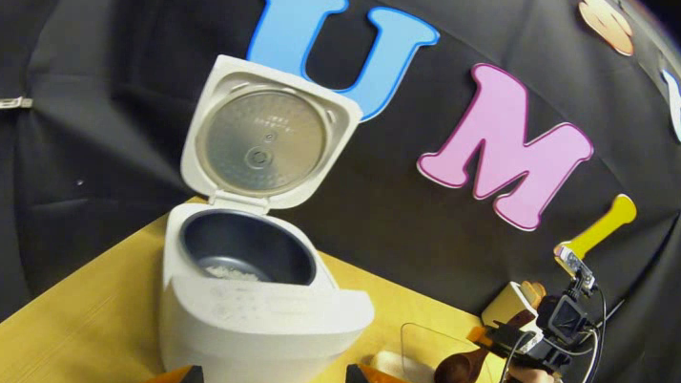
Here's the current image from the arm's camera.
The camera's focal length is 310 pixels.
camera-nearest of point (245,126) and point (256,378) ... point (256,378)
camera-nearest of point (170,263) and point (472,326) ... point (170,263)
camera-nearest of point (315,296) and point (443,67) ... point (315,296)
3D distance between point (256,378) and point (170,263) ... 18.3 cm
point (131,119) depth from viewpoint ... 57.4 cm
